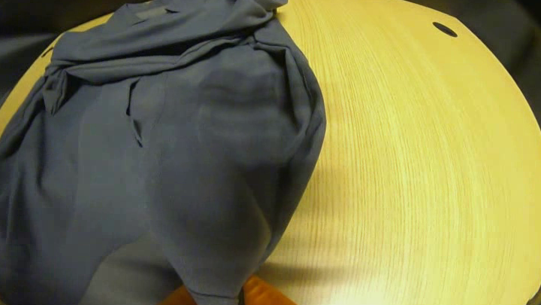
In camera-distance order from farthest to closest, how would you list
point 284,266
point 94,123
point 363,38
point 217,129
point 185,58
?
point 363,38 → point 185,58 → point 94,123 → point 217,129 → point 284,266

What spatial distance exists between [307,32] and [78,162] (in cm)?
33.4

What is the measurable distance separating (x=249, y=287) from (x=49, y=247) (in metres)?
0.20

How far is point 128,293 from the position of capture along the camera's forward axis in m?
0.12

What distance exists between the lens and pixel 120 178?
18.2 centimetres

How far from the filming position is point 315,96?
0.20 metres

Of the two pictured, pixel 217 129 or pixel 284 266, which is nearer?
pixel 284 266

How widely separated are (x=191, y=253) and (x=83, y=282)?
0.12 meters

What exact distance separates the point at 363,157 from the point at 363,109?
57 millimetres

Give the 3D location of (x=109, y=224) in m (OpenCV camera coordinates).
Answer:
(-0.133, 0.068, 0.160)

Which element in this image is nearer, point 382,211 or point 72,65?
point 382,211

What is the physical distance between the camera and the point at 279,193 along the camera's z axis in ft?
0.54

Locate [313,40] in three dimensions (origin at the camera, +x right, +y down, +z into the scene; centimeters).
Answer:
(6.2, -16.3, 28.0)

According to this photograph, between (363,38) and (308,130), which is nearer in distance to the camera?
(308,130)

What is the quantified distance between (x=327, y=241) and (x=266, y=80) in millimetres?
165

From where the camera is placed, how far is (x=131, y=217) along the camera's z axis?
0.540 feet

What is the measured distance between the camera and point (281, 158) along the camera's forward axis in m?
0.17

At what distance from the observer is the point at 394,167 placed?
0.610 feet

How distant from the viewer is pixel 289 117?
196 mm

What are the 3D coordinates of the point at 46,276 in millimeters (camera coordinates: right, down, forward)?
(-206, 131, 124)

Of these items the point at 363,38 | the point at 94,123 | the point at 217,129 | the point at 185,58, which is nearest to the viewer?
the point at 217,129

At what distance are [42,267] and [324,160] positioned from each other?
0.29m

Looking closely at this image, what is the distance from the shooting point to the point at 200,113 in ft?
0.66
